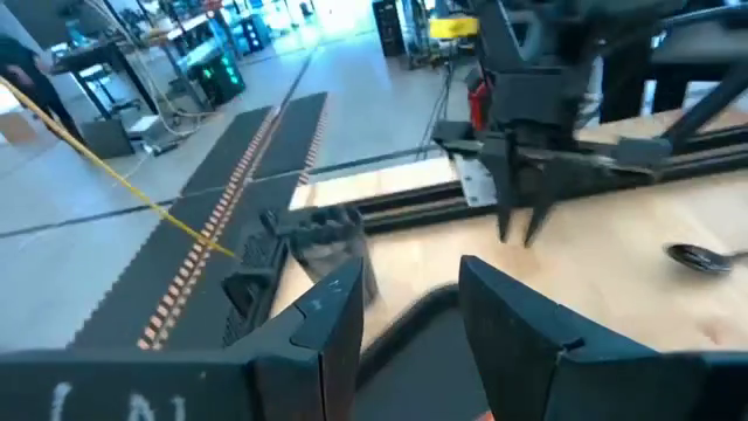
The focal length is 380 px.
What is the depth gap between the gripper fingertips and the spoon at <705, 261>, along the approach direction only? 25.3 cm
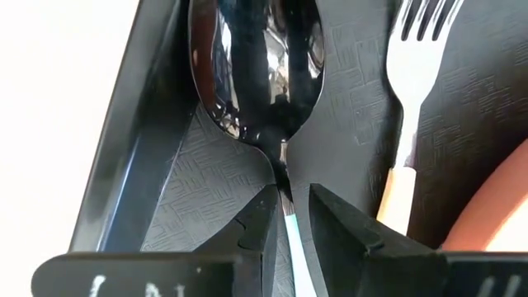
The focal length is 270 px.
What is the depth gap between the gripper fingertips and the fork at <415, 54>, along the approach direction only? 1.5 cm
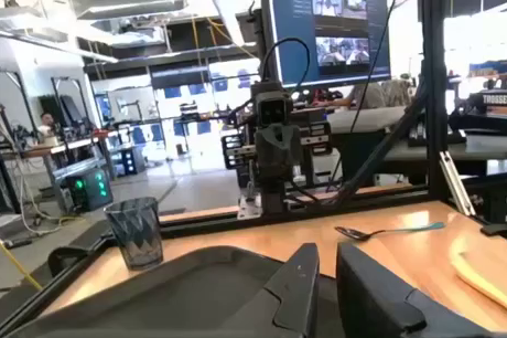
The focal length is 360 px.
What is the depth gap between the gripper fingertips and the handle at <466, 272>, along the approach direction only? 32.4 cm
